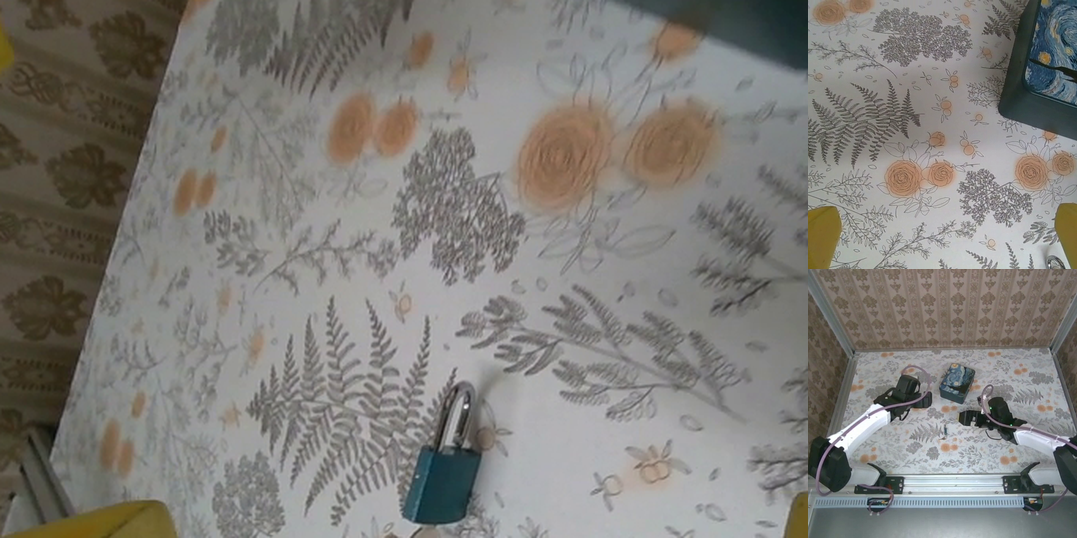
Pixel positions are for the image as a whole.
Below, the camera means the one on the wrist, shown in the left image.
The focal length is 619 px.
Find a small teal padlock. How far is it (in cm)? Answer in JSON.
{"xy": [441, 466], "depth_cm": 20.5}
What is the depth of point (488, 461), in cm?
21.4
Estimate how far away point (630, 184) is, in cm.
19.9
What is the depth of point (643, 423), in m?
0.179
